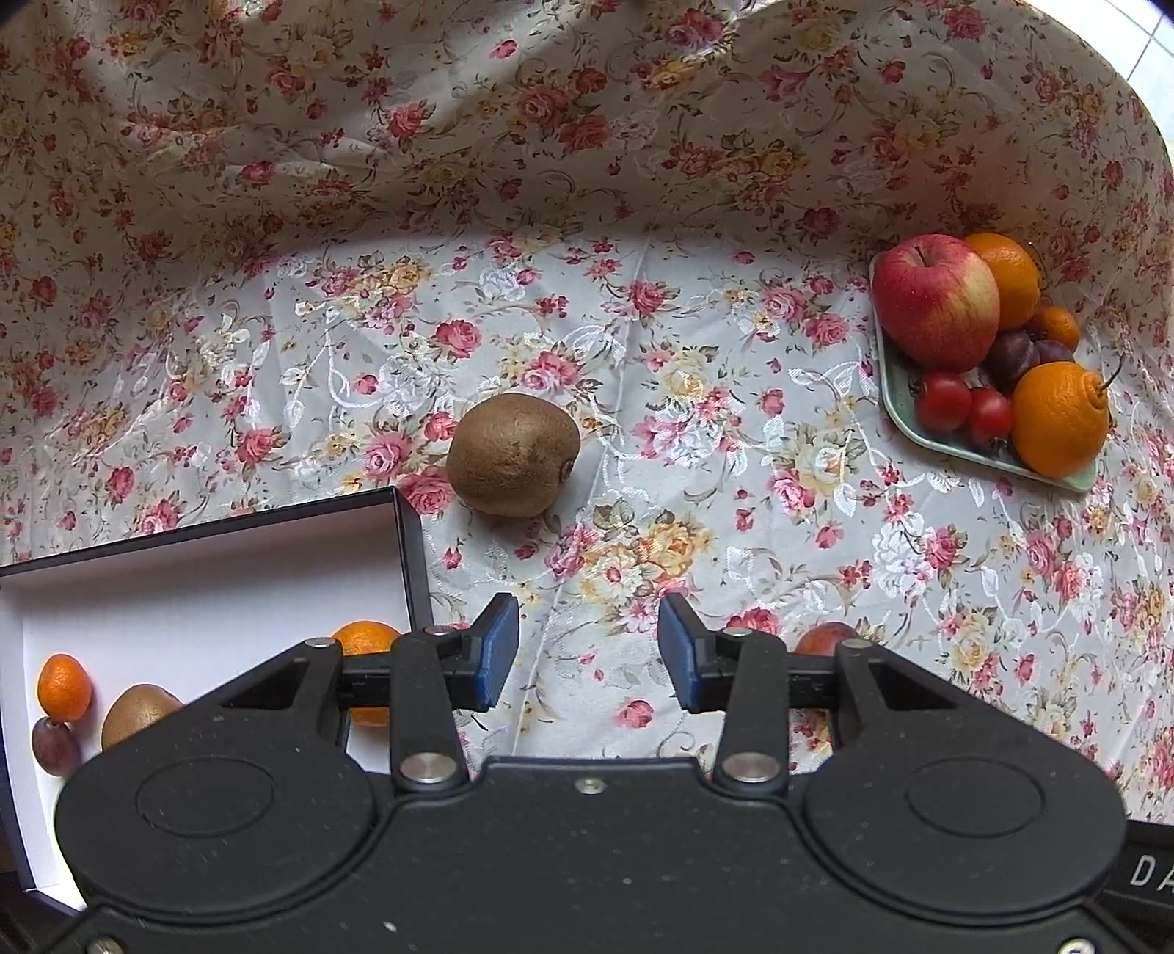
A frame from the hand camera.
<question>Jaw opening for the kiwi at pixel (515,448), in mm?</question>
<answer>49 millimetres.</answer>
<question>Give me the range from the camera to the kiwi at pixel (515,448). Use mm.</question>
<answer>206 millimetres.</answer>
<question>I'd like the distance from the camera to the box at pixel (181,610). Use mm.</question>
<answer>211 millimetres.</answer>
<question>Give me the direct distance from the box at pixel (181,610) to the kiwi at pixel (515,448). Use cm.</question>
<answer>19.3 centimetres.</answer>
